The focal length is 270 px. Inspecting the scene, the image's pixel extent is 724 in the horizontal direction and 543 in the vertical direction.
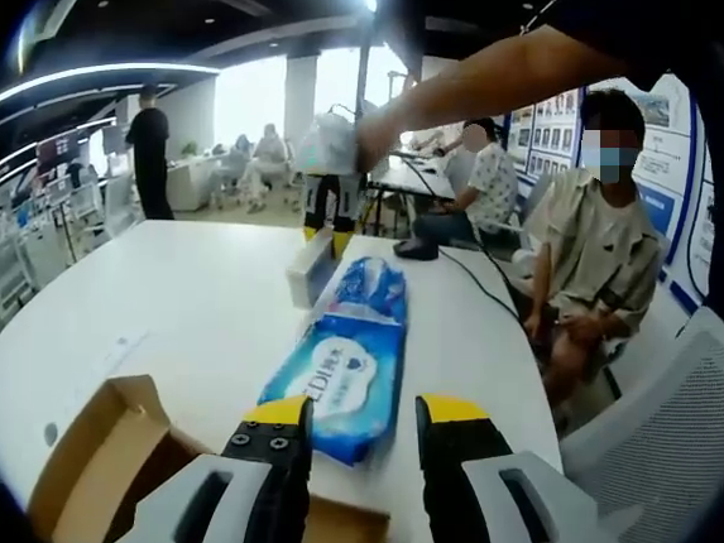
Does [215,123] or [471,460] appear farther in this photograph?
[215,123]

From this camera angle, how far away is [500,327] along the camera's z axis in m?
0.37

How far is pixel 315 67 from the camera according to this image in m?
3.54

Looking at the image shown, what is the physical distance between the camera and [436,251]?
565 mm

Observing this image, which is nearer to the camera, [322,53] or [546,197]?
[546,197]

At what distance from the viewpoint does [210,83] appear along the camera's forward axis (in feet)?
11.66

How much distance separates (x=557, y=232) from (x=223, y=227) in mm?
1043

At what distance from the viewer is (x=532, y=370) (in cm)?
28.8

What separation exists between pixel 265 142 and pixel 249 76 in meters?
2.01

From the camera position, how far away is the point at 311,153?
0.28 m

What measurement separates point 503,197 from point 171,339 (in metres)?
1.61

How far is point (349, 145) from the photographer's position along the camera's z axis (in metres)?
0.28

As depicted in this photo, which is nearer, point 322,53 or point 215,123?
point 322,53

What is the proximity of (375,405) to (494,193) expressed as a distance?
1.48 meters

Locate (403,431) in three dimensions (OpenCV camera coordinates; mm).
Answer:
(41, 158, 227)

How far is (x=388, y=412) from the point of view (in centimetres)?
21.6

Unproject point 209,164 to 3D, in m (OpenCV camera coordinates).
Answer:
(-2.339, -1.642, 3.357)

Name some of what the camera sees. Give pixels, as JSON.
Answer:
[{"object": "box", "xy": [105, 465]}]
